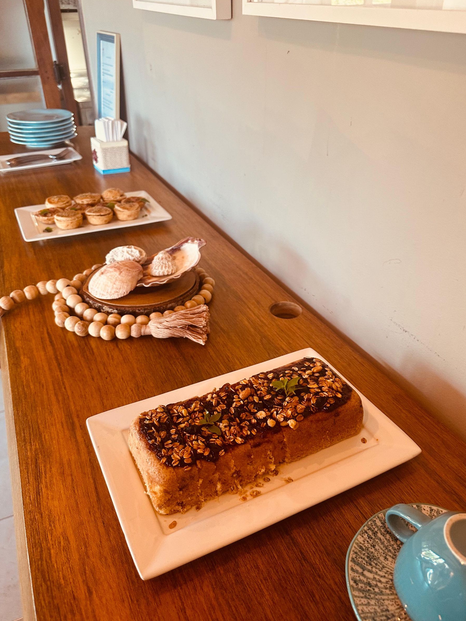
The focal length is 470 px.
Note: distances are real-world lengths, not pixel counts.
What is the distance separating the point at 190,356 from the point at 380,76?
530 millimetres

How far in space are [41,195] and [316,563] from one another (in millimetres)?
1279

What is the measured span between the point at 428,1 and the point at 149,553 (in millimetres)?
692

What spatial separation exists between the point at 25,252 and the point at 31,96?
6.53 ft

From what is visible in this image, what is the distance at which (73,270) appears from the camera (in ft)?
3.47

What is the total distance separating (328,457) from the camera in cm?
63

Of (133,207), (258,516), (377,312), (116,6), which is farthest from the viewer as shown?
(116,6)

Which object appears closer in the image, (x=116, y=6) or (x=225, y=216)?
(x=225, y=216)

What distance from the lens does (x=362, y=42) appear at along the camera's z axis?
2.33 ft

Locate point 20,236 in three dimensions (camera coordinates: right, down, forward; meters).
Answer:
(-0.54, -0.19, 1.20)

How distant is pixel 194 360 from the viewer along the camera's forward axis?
0.82 meters

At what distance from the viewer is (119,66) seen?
182cm

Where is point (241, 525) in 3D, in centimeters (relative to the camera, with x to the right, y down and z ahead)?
(1, 25, 53)

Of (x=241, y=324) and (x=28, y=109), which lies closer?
(x=241, y=324)

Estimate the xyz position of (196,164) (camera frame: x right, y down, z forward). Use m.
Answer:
(-0.11, -0.43, 1.41)

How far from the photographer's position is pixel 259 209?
112 centimetres

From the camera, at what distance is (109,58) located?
6.11 feet

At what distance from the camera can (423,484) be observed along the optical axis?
0.61 meters

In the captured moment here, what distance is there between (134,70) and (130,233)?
0.83 meters

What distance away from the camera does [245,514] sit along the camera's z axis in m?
0.55

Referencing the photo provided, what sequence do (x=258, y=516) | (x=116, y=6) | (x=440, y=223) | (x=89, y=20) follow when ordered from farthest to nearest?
(x=89, y=20)
(x=116, y=6)
(x=440, y=223)
(x=258, y=516)

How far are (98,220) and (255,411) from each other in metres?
0.78

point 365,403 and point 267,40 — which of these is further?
point 267,40
